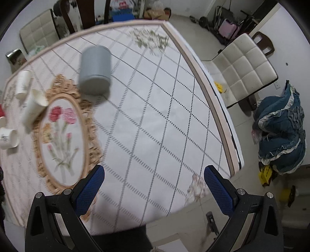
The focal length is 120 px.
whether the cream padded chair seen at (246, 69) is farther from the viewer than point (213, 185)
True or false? true
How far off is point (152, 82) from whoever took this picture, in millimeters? 284 mm from the camera.
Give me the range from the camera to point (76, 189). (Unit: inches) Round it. Maybe 3 in.
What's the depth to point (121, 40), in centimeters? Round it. About 30 cm from the camera.
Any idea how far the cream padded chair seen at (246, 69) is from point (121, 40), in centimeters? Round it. Looks like 77 cm.
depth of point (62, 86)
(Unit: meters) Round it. 0.24 m or so.
